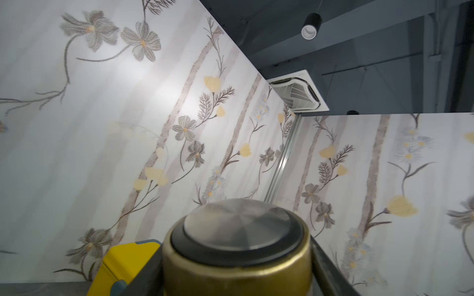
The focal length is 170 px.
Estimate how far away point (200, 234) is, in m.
0.07
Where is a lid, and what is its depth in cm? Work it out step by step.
Location: (239, 225)
Edge pixels: (171, 233), (302, 231)
Size in pixels = √((302 - 171)² + (233 - 231)²) = 131 px
True size ≈ 5.9 cm
Distance = focal length × true size / size in pixels = 170 × 5.9 / 131 = 7.7 cm
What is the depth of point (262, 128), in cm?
93.2
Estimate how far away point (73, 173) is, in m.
0.45
